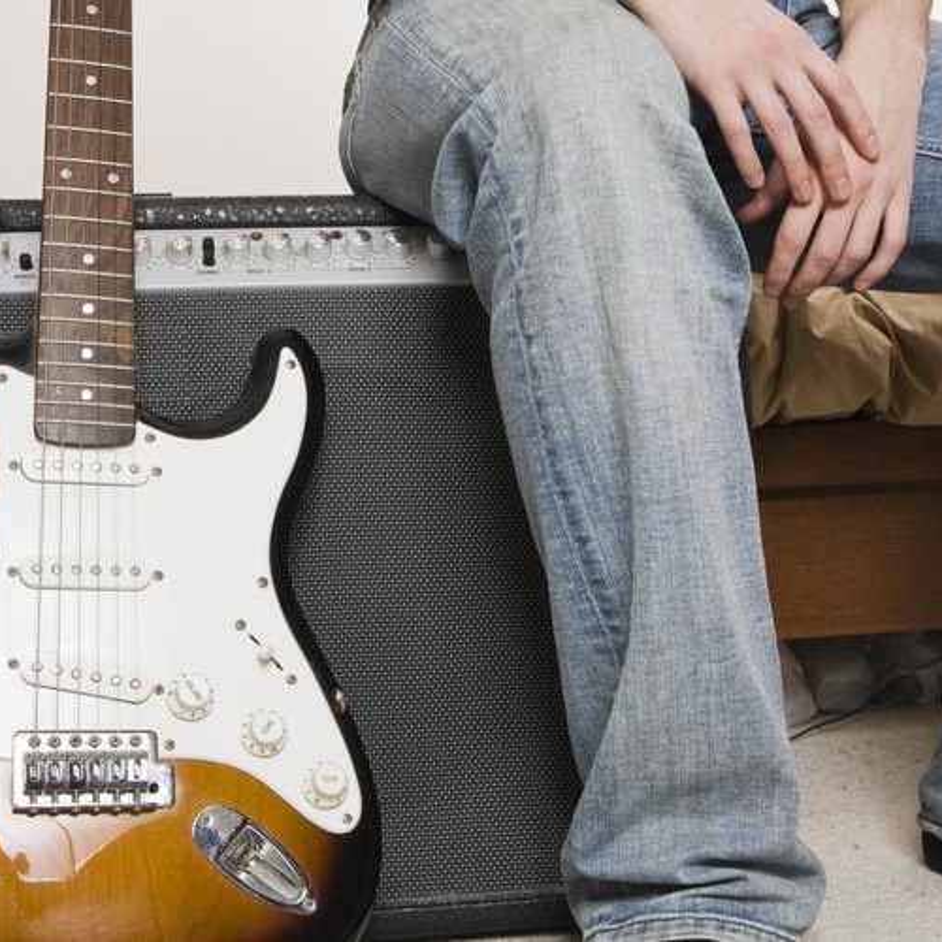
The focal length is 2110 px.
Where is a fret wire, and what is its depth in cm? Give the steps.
Location: (83, 422)
Edge pixels: (42, 421), (130, 424)
Apparent size = √((130 - 42)² + (424 - 421)²) = 88 px
True size ≈ 4.9 cm
Distance from the camera = focal length · true size / apparent size = 2110 · 4.9 / 88 = 117.5 cm
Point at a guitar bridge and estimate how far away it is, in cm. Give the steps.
Location: (89, 773)
Edge pixels: (14, 769), (172, 775)
Apparent size = √((172 - 14)² + (775 - 769)²) = 158 px
True size ≈ 8.3 cm
Distance from the camera = focal length · true size / apparent size = 2110 · 8.3 / 158 = 110.8 cm
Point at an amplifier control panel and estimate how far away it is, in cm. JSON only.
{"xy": [210, 260], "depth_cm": 129.1}
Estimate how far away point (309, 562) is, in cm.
128.3
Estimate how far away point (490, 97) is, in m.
1.155
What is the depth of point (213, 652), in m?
1.153
